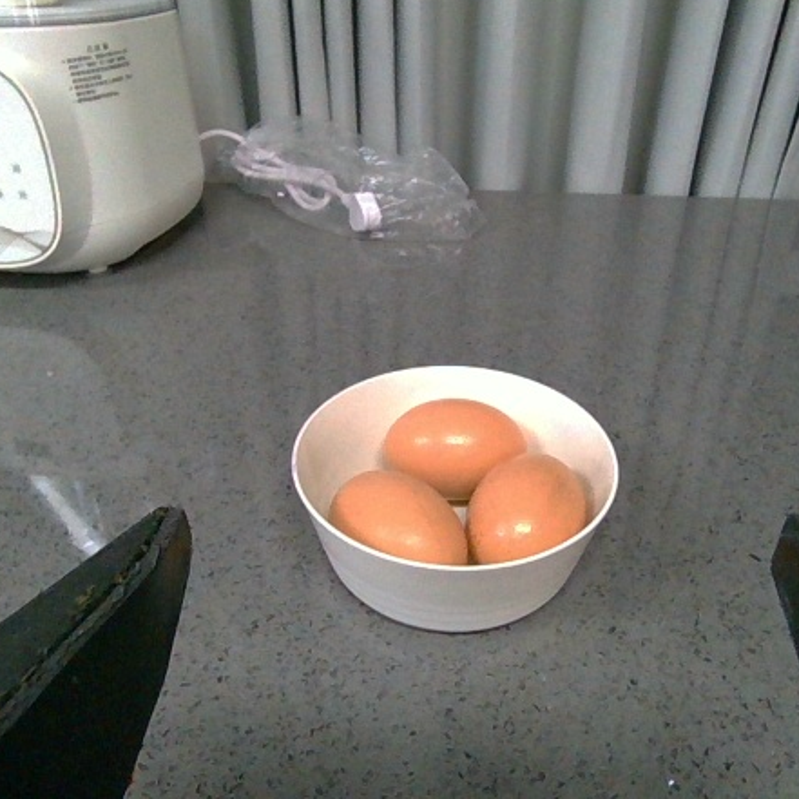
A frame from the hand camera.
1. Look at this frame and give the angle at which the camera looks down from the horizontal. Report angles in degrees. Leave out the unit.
32
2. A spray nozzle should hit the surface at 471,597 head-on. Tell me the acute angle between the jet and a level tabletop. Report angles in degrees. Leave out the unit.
14
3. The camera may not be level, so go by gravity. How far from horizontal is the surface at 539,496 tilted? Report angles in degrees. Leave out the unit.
11
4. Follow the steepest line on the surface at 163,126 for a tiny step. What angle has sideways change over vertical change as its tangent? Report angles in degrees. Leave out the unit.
1
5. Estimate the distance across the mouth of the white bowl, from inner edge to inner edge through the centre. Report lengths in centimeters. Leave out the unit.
11
